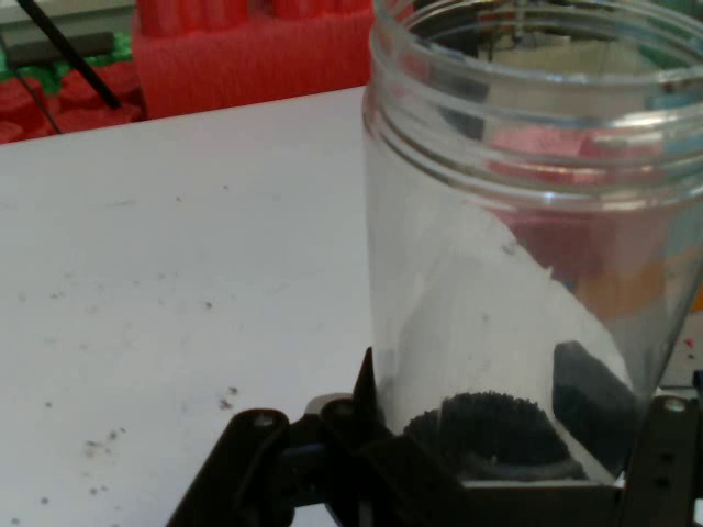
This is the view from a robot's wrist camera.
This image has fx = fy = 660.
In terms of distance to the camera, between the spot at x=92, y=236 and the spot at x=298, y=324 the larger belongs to the spot at x=92, y=236.
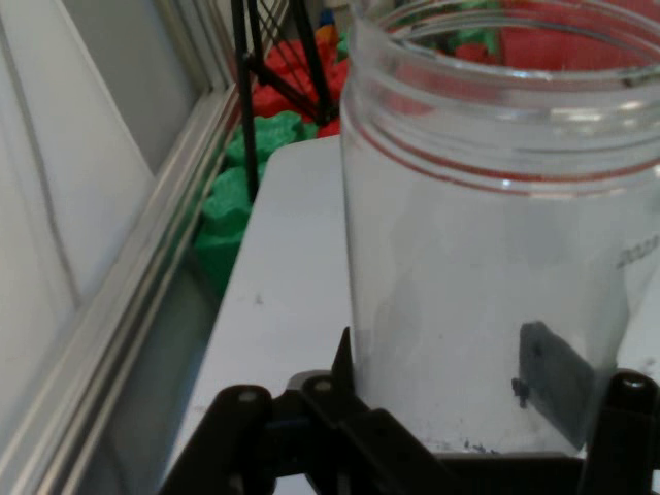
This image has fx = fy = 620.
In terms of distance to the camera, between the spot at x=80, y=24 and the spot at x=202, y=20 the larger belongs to the spot at x=202, y=20.
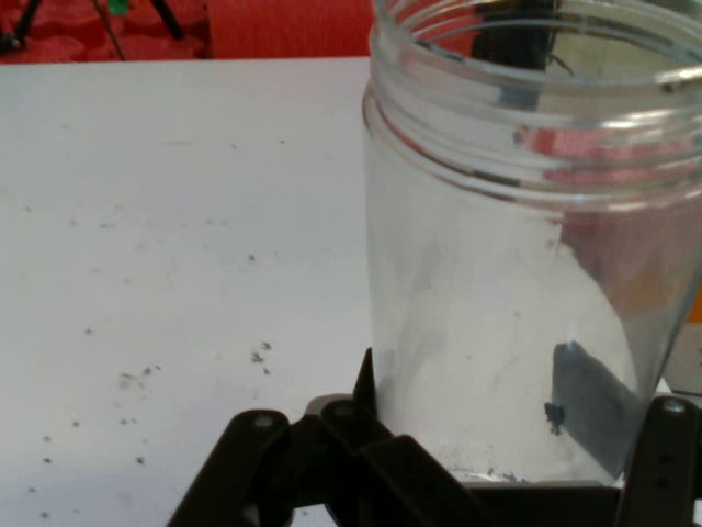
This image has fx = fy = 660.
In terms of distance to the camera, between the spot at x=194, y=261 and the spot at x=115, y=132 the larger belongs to the spot at x=115, y=132.
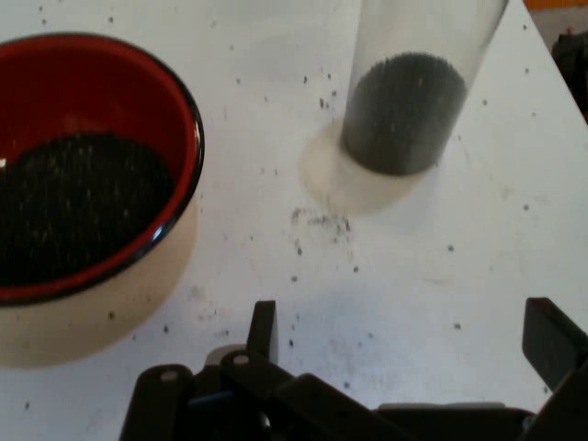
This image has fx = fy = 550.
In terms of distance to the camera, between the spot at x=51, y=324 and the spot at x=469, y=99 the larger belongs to the spot at x=469, y=99.
